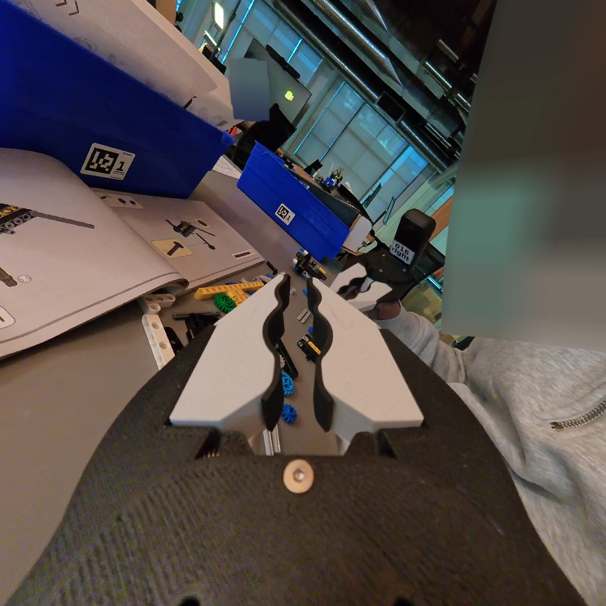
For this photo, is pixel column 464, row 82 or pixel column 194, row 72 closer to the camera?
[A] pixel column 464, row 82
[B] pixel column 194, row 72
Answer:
B
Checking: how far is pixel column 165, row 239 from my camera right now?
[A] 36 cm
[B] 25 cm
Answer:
B
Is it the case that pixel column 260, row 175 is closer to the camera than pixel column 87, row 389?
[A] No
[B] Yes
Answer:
A
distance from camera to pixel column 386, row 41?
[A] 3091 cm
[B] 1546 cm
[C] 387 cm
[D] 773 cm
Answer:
C
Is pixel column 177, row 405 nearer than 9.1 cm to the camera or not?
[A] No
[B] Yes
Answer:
B
